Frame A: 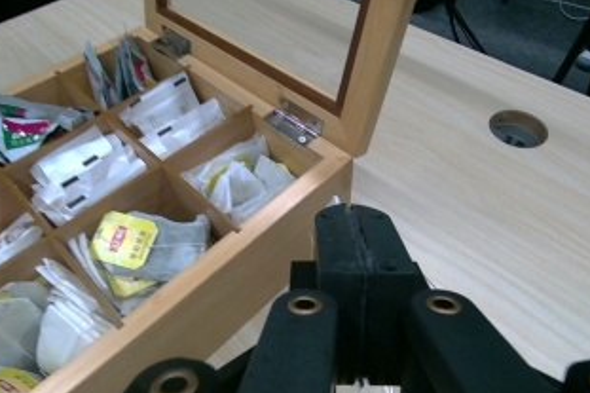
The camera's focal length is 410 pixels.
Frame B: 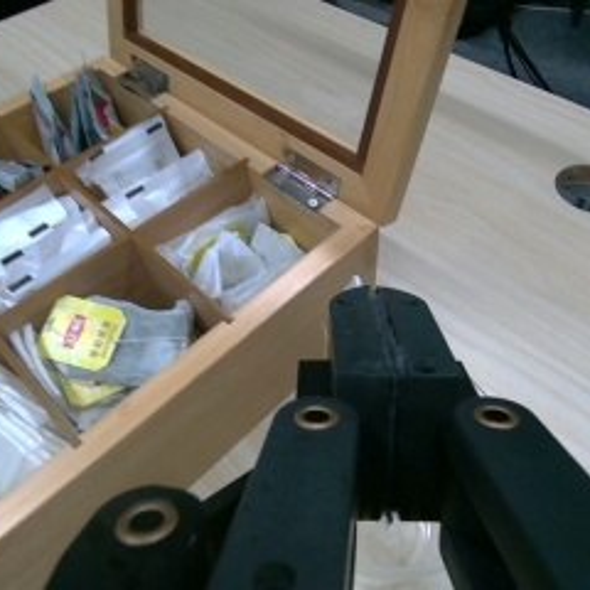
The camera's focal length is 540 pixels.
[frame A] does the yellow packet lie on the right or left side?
left
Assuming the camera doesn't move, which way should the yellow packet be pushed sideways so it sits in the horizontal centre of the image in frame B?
right
